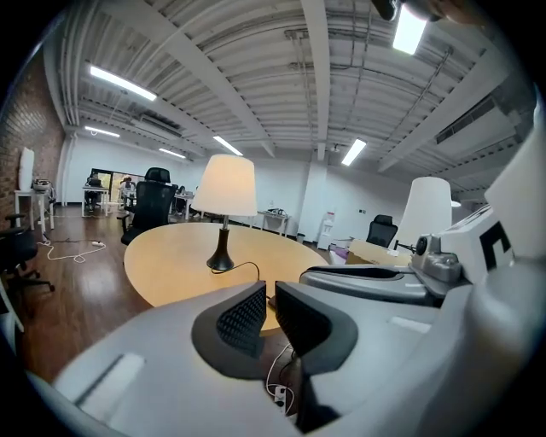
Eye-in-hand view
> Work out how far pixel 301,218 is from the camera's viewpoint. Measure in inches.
156.6 in
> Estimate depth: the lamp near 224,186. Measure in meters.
0.323 m
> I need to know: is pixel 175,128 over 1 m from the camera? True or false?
True
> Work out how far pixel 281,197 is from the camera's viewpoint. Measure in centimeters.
429.0 cm
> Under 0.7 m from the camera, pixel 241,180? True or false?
True
